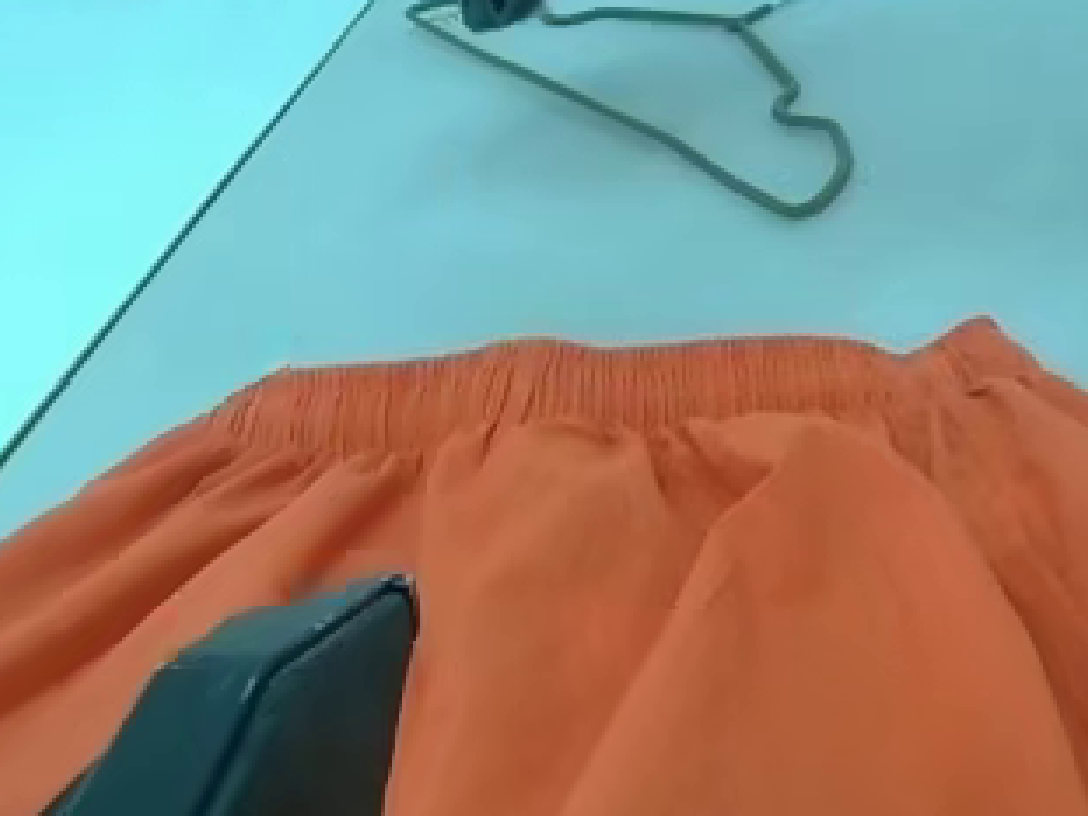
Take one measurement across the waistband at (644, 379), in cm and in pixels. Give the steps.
Actual size ≈ 22.9 cm
Endpoints: (210, 417), (1023, 347)
Size in pixels = √((1023 - 210)² + (417 - 347)²) = 816 px
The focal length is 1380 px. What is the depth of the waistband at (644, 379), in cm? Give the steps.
Distance from the camera = focal length × actual size / size in pixels = 1380 × 22.9 / 816 = 38.7 cm
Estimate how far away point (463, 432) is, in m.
0.376
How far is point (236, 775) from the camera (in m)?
0.071
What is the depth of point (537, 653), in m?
0.301
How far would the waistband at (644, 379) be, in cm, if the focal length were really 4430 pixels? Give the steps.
Distance from the camera = focal length × actual size / size in pixels = 4430 × 22.9 / 816 = 124.3 cm
